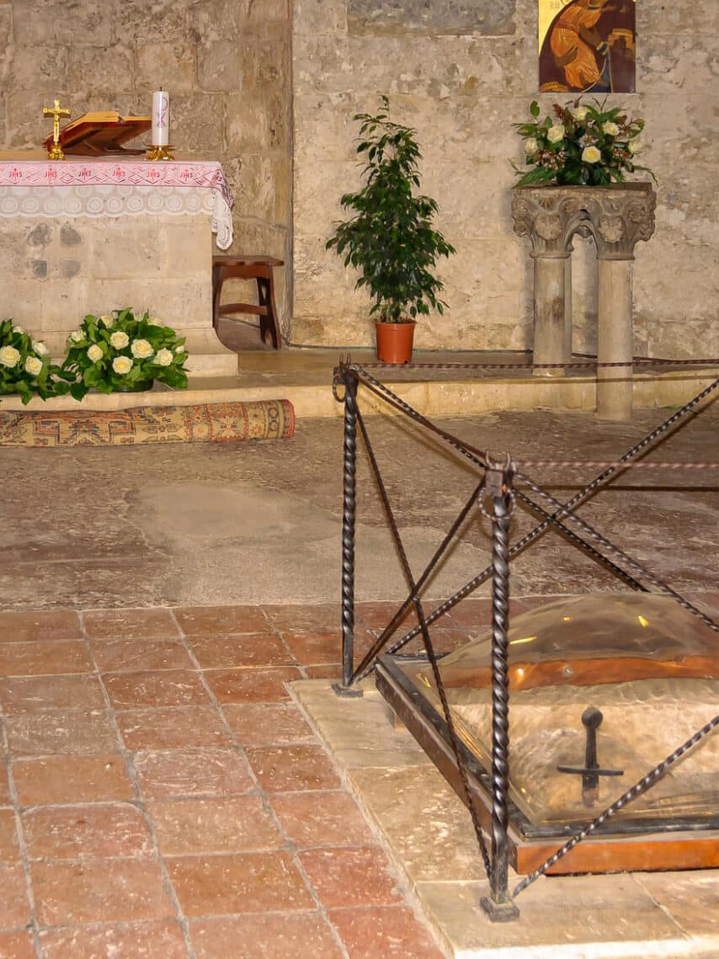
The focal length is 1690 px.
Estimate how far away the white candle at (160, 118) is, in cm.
930.5
